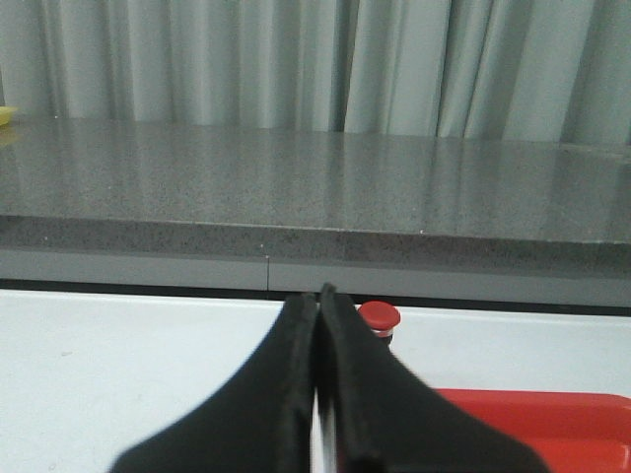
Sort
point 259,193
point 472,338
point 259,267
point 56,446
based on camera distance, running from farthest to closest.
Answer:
point 259,193 → point 259,267 → point 472,338 → point 56,446

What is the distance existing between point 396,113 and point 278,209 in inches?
24.76

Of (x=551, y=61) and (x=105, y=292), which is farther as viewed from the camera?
(x=551, y=61)

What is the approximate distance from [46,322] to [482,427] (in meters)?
0.56

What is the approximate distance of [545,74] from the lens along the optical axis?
44.55 inches

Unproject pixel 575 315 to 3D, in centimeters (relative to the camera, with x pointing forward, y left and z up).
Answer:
(58.7, -31.2, -12.2)

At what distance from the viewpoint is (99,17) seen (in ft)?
3.59

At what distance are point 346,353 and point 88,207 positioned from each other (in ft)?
1.87

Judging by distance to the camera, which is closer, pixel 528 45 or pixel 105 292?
pixel 105 292

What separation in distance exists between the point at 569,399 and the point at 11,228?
59.3 cm

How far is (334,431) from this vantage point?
0.08 metres

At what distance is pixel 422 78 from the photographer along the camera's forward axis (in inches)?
43.37

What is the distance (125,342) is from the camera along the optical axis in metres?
0.50

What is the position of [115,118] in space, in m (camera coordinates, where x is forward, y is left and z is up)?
(1.180, 0.486, 0.233)

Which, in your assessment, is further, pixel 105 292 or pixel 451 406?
pixel 105 292

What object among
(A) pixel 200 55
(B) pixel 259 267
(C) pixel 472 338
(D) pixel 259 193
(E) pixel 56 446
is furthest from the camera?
(A) pixel 200 55

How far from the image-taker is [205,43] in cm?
107.3

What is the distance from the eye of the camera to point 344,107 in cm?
115.2

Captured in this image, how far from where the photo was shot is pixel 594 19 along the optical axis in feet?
3.56

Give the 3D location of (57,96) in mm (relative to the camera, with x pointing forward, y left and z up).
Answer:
(1155, 612, 281)

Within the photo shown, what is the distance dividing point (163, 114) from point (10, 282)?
2.129 feet

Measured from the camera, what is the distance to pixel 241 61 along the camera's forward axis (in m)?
1.12

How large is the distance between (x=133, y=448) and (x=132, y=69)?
1169mm
